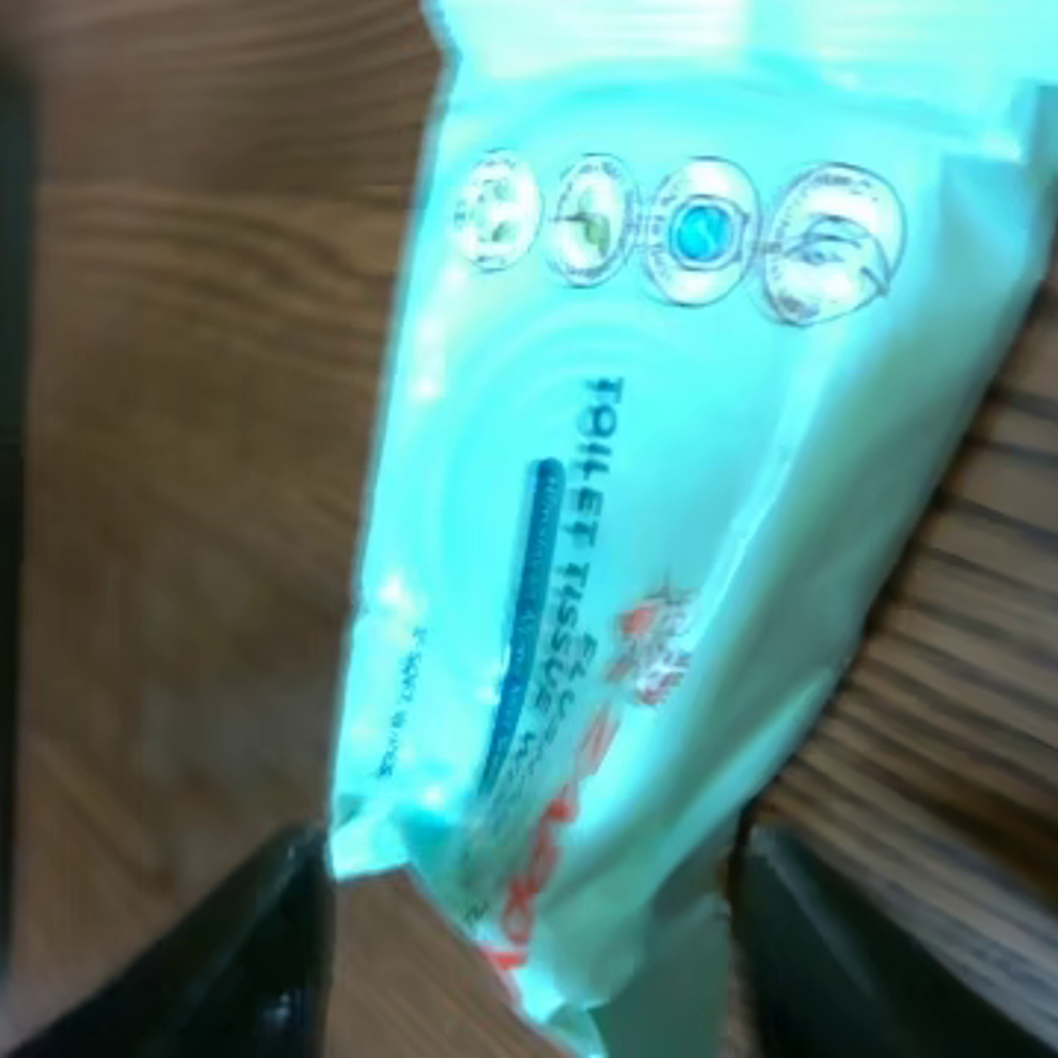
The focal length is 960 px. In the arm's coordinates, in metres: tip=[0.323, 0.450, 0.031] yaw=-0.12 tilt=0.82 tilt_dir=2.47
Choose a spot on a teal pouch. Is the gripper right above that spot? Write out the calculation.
Teal pouch: pixel (752, 184)
Where the gripper would land: (551, 864)
Gap right in the image ≈ 0.016 m
Gap up in the image ≈ 0.067 m
Image right, in the arm's axes = (cos(yaw), sin(yaw)) = (cos(-0.12), sin(-0.12)) = (0.993, -0.120)
Image up, in the arm's axes = (-sin(yaw), cos(yaw)) = (0.120, 0.993)
Move = gap right × image right + gap up × image up = 0.016 × (0.993, -0.120) + 0.067 × (0.120, 0.993) = (0.024, 0.065) m
Target = tip + move = (0.323, 0.450) + (0.024, 0.065) = (0.347, 0.515) m
Distance to move = √(0.024² + 0.065²) = 0.069 m
Lined up (within 0.02 m)? 0.069 ≥ 0.02, so no
